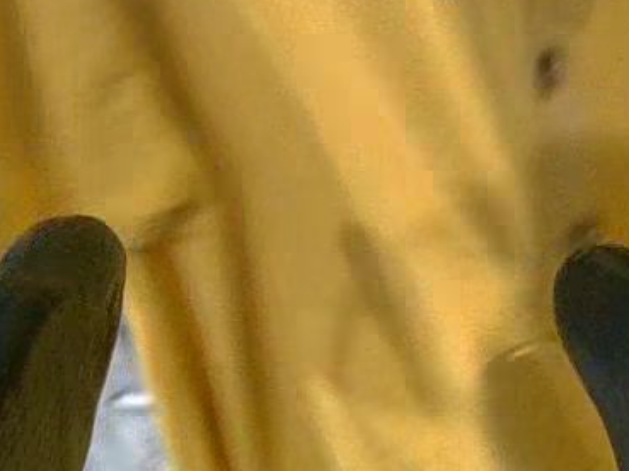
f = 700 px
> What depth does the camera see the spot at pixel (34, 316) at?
7.2 centimetres
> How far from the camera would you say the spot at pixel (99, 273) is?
8.9 centimetres
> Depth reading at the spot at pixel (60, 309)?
7.6 centimetres
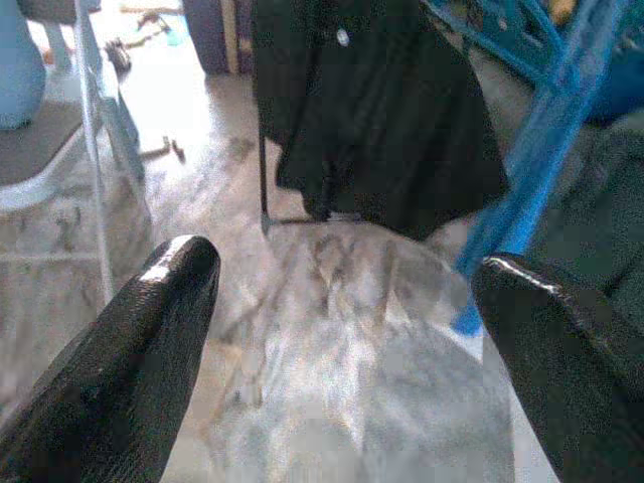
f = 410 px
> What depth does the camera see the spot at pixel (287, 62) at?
55.7 centimetres
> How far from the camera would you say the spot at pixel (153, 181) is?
134.2 centimetres
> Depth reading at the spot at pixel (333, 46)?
52.8 centimetres
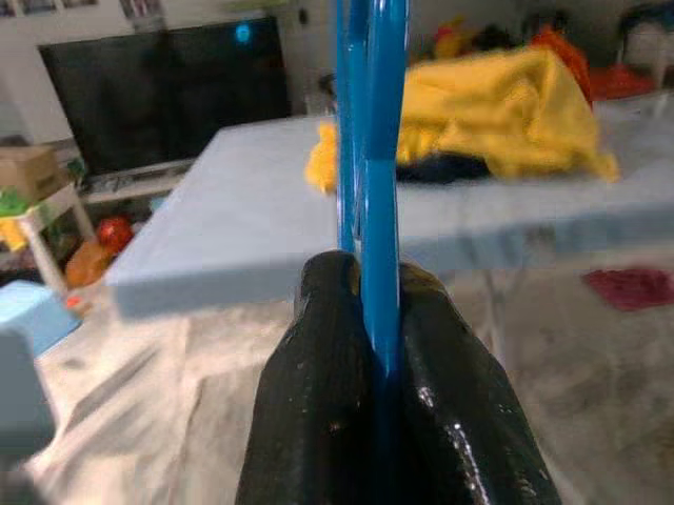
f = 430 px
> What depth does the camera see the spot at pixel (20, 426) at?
53.6 centimetres
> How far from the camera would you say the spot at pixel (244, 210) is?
46.8 centimetres
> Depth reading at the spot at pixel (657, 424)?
100.1 centimetres
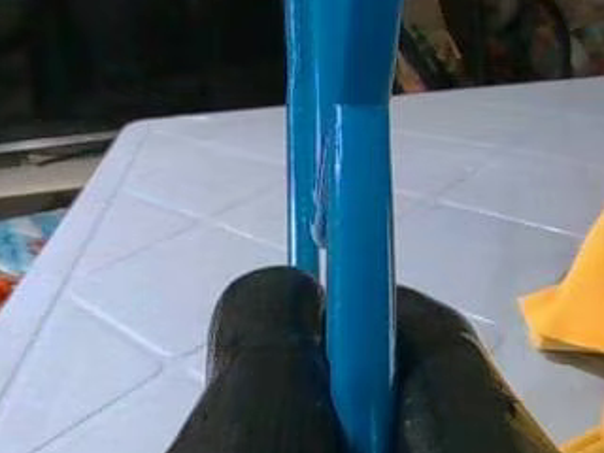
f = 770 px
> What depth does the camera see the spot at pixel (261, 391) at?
6.7 centimetres
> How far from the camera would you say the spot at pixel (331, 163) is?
7.8 centimetres
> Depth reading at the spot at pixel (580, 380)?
28.6 centimetres
